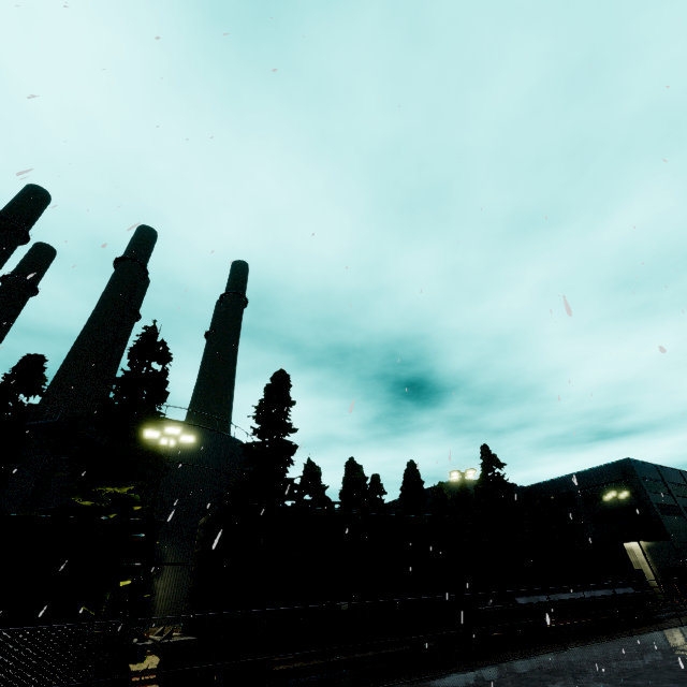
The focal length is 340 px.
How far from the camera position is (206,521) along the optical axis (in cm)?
1245

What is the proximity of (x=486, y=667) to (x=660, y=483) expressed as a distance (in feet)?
177

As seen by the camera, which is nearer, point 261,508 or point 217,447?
point 261,508

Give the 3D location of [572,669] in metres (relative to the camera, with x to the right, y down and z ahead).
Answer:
(7.16, 10.18, 10.73)

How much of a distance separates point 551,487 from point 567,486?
2543mm

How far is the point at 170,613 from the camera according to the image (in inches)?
817

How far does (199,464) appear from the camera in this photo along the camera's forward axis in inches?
1022

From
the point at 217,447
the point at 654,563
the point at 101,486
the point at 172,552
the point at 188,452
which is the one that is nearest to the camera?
the point at 101,486

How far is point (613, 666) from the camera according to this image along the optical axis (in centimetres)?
1082

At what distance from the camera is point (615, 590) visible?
19.1 m

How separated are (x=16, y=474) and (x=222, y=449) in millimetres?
13300

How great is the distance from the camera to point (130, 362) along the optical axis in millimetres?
23922

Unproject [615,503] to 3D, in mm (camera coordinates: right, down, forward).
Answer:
(37060, 21856, 46781)

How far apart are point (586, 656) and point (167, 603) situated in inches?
854

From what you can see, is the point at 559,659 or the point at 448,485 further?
the point at 448,485

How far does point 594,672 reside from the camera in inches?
402

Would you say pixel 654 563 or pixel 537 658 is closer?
pixel 537 658

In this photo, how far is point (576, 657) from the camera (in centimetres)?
1230

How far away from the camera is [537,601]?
16.1 metres

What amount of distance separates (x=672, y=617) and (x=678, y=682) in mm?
17783

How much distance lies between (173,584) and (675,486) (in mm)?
66328

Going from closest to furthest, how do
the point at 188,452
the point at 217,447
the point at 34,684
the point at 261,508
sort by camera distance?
the point at 34,684 < the point at 261,508 < the point at 188,452 < the point at 217,447

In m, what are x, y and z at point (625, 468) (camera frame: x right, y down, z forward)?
(38.30, 17.00, 46.69)
